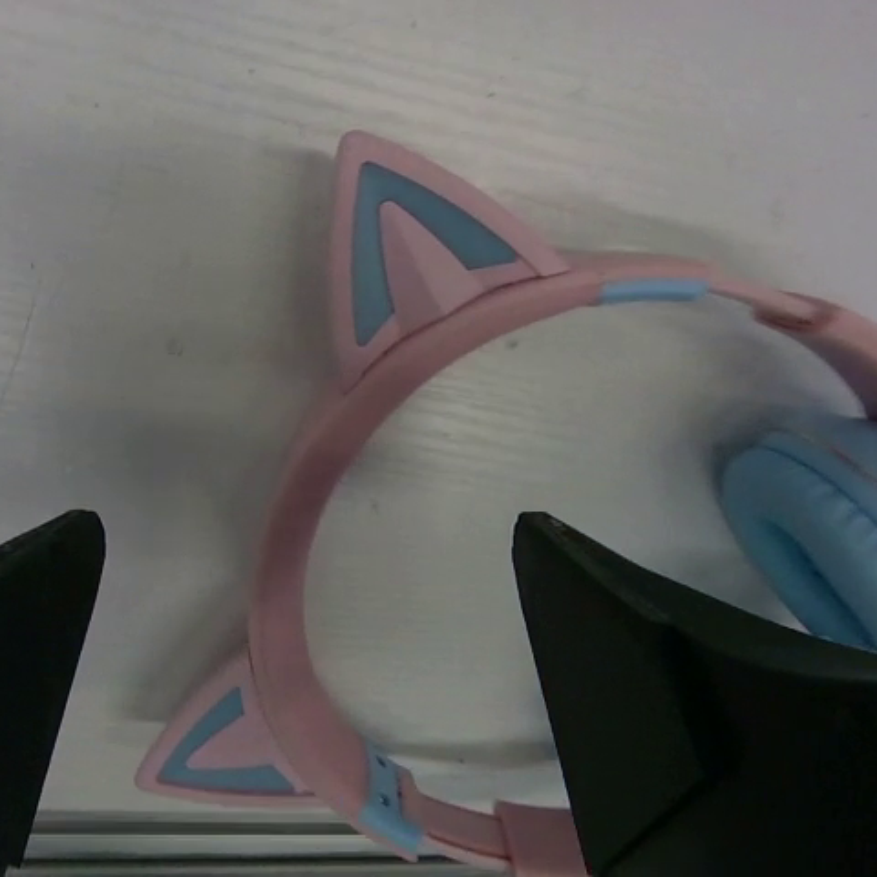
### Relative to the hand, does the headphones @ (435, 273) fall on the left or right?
right

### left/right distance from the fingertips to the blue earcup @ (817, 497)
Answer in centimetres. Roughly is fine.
right by 12cm

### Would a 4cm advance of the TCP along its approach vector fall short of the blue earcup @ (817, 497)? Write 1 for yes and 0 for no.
0

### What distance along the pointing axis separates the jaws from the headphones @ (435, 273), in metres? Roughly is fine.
~0.04m

